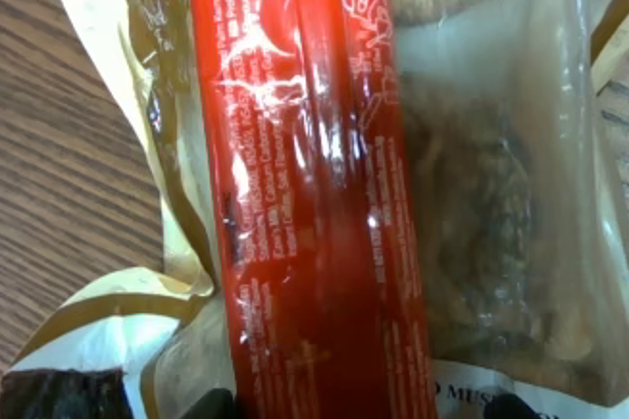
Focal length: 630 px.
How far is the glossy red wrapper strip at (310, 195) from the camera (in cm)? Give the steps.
True span ≈ 2.7 cm
Edges: (216, 204), (406, 186)
Span in pixels = √((406 - 216)² + (204 - 186)²) = 191 px
Distance from the camera = focal length · true span / span in pixels = 630 · 2.7 / 191 = 8.9 cm
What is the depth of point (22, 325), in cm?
15.1
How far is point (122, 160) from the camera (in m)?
0.14
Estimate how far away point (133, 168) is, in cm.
14.4
